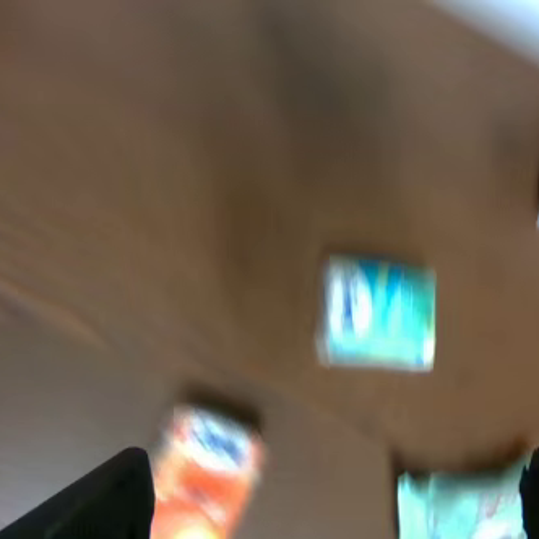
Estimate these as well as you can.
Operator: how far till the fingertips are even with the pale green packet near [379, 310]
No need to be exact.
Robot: 22cm
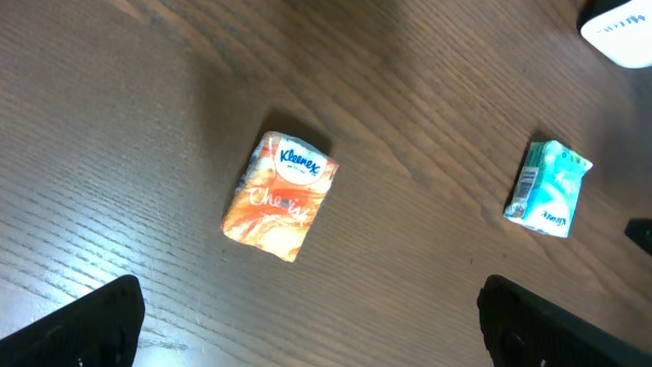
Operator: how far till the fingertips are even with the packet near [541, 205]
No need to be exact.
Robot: 19cm
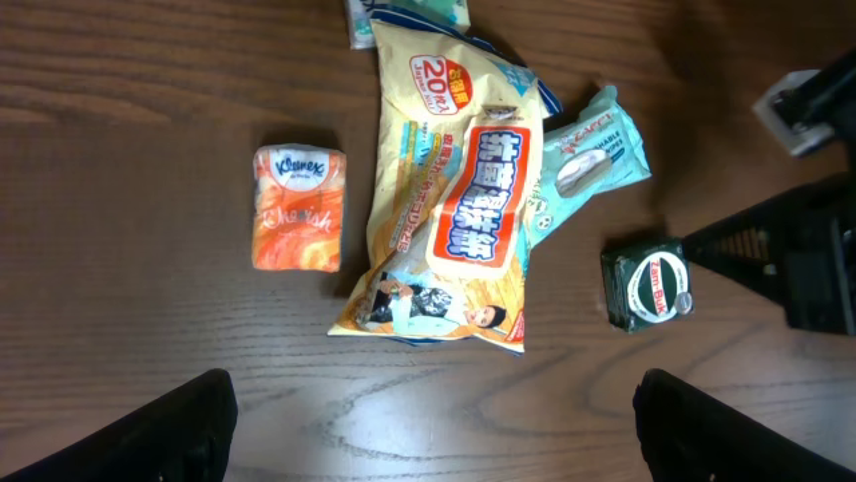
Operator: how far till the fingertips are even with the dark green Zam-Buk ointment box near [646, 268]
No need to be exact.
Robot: 21cm
